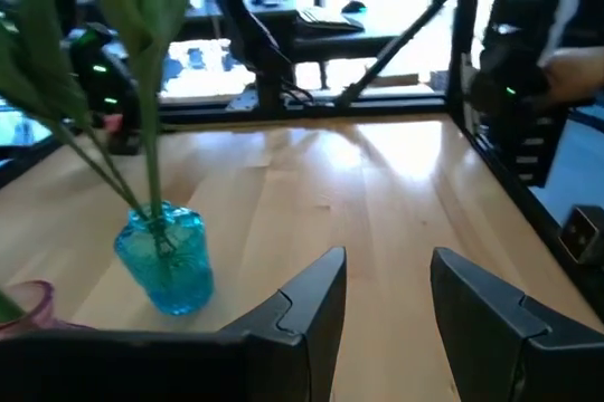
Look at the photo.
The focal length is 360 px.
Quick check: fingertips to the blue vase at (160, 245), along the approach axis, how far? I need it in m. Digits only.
0.17
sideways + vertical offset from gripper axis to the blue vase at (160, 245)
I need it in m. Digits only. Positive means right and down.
[-0.17, 0.08]
